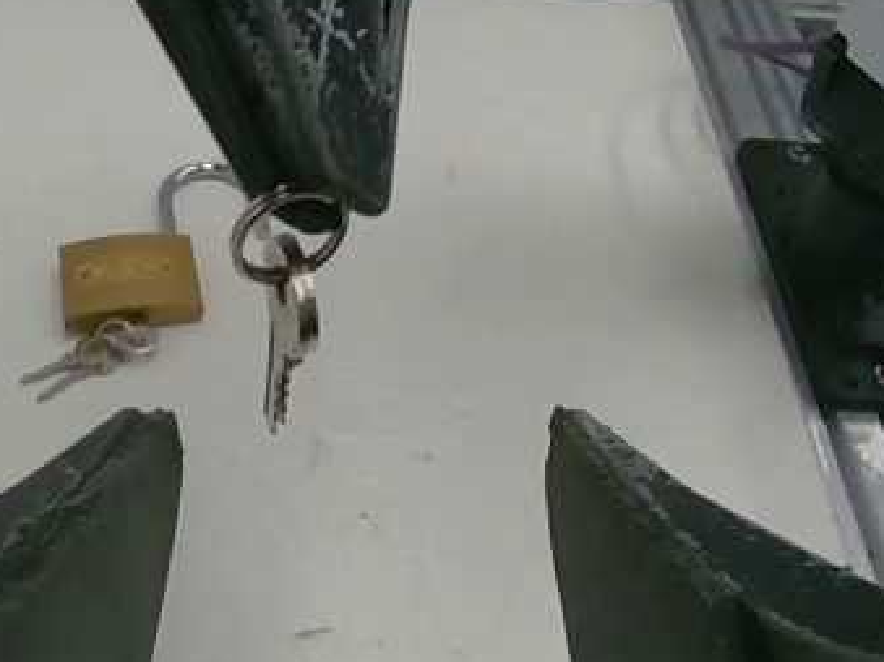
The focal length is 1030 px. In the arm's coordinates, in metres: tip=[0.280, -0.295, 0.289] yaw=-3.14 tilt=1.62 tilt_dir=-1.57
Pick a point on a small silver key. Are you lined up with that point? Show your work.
Small silver key: at (290, 301)
Where the gripper would land if it went straight down: (358, 433)
Error right in the image ≈ -0.010 m
Error up in the image ≈ -0.001 m
Image right, in the arm's axes = (cos(yaw), sin(yaw)) = (cos(-3.14), sin(-3.14)) = (-1.000, -0.002)
Image up, in the arm's axes = (-sin(yaw), cos(yaw)) = (0.002, -1.000)
Move = error right × image right + error up × image up = -0.010 × (-1.000, -0.002) + (-0.001) × (0.002, -1.000) = (0.010, 0.001) m
New position = tip + move = (0.280, -0.295) + (0.010, 0.001) = (0.290, -0.294) m
Length of the move = √(0.010² + 0.001²) = 0.010 m
Lined up (within 0.02 m)? 0.010 < 0.02, so yes
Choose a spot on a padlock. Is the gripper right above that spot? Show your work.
Padlock: at (123, 274)
Where the gripper would land if it went straight down: (358, 433)
Error right in the image ≈ -0.111 m
Error up in the image ≈ 0.264 m
Image right, in the arm's axes = (cos(yaw), sin(yaw)) = (cos(-3.14), sin(-3.14)) = (-1.000, -0.002)
Image up, in the arm's axes = (-sin(yaw), cos(yaw)) = (0.002, -1.000)
Move = error right × image right + error up × image up = -0.111 × (-1.000, -0.002) + 0.264 × (0.002, -1.000) = (0.112, -0.264) m
New position = tip + move = (0.280, -0.295) + (0.112, -0.264) = (0.392, -0.559) m
Length of the move = √(0.112² + (-0.264)²) = 0.287 m
Lined up (within 0.02 m)? 0.287 ≥ 0.02, so no
